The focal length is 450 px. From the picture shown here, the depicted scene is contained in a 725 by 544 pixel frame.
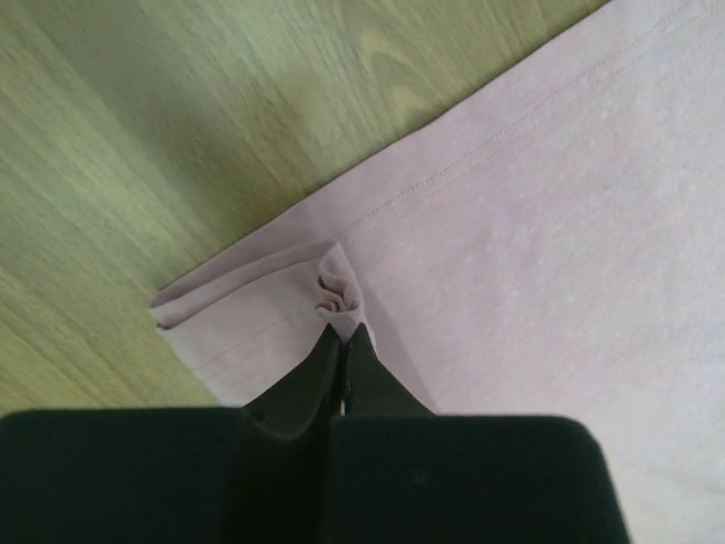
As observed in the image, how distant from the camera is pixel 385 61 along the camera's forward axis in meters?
0.161

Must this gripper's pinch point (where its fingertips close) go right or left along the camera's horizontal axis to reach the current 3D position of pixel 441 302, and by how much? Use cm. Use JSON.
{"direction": "right", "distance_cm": 4.0}

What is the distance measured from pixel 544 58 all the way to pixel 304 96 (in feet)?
0.313

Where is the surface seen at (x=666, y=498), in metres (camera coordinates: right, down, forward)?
(0.197, 0.144, 0.287)

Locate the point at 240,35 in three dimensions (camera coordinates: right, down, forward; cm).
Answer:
(-4.2, -8.2, 14.8)

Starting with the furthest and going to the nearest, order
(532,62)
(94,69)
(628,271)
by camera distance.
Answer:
(628,271), (532,62), (94,69)

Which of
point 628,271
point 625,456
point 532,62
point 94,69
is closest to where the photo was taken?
point 94,69

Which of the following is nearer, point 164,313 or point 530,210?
point 164,313

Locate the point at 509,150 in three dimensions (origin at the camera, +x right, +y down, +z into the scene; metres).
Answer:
(0.059, -0.052, 0.182)

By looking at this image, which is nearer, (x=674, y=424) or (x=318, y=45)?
(x=318, y=45)

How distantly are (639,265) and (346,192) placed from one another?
0.498ft

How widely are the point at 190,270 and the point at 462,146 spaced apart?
4.63 inches

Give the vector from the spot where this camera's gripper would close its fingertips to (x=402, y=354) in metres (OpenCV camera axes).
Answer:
(0.024, 0.017, 0.056)

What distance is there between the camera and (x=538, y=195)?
0.192 m

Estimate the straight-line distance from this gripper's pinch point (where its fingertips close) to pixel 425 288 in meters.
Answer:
0.059

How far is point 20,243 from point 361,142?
12.8 centimetres

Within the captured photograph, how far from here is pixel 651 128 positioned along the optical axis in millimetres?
193

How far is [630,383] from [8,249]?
0.295 m

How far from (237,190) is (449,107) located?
8.7cm

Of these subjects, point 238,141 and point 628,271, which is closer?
point 238,141

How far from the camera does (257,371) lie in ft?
0.621

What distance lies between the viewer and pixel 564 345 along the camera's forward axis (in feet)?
0.734

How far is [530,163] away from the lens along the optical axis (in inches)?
7.33

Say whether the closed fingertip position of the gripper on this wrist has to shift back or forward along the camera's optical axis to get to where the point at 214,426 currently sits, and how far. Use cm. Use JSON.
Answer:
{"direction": "back", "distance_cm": 11.6}

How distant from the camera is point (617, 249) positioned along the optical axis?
0.691 ft

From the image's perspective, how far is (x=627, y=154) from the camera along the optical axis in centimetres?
19.5

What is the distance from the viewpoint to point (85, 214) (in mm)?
157
